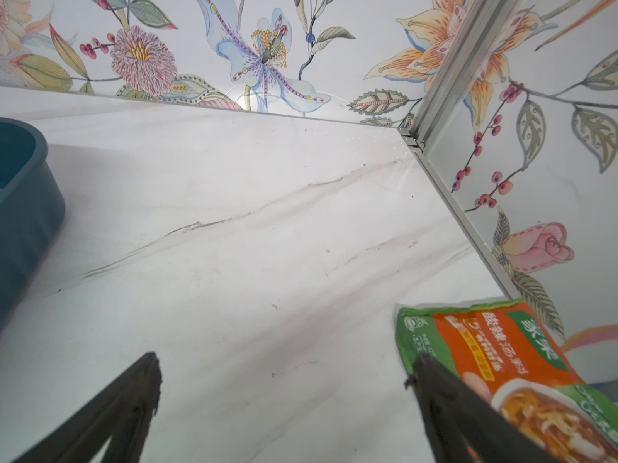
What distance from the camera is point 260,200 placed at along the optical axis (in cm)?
27.1

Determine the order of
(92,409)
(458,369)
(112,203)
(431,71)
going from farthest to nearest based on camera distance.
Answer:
(431,71)
(112,203)
(458,369)
(92,409)

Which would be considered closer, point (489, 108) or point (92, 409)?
point (92, 409)

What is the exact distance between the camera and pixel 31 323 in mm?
153

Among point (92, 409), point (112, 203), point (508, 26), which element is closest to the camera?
point (92, 409)

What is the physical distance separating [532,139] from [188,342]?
1.344 ft

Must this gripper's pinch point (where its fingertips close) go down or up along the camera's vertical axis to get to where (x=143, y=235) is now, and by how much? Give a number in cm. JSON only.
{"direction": "up", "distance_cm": 4.3}

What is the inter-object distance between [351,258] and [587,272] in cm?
22.7

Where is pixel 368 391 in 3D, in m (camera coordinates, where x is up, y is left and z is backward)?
(-0.100, -0.039, -0.184)

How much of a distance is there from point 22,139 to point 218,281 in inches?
7.33

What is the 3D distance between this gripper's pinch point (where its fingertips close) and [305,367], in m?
0.096

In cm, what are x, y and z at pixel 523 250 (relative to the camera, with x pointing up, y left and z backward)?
(-2.0, -24.9, -33.1)

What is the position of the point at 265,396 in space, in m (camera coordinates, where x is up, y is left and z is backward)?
(-0.097, 0.029, -0.167)

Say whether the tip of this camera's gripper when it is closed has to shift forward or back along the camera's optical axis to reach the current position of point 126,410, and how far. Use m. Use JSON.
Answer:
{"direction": "back", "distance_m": 0.022}

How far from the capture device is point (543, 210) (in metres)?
0.311

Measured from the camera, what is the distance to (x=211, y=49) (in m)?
0.363

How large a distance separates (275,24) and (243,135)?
0.162 metres

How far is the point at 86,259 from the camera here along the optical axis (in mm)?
187

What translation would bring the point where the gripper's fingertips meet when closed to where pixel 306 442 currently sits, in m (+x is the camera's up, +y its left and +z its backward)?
(-0.070, -0.008, -0.062)

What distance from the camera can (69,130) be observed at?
0.898 ft

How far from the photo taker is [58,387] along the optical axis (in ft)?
0.455

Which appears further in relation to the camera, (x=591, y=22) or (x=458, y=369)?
(x=591, y=22)

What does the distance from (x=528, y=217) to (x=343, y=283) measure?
0.819ft

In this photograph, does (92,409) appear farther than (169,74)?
No

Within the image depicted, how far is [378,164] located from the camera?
0.360 meters

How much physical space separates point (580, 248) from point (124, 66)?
598mm

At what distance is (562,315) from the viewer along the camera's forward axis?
0.965 ft
